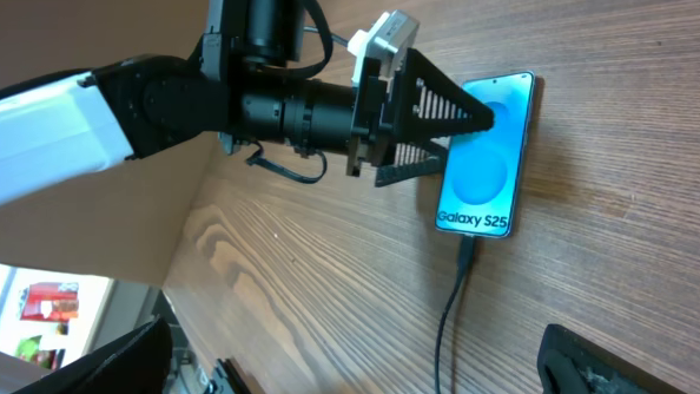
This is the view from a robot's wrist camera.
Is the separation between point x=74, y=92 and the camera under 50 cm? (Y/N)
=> Y.
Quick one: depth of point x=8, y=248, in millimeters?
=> Around 701 mm.
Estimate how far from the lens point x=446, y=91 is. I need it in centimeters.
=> Roughly 26.9 cm.
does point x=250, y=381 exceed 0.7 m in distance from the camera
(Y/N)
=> N.
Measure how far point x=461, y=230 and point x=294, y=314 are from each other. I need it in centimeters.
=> It comes to 26.1 cm.
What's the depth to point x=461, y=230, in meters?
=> Approximately 0.328 m.
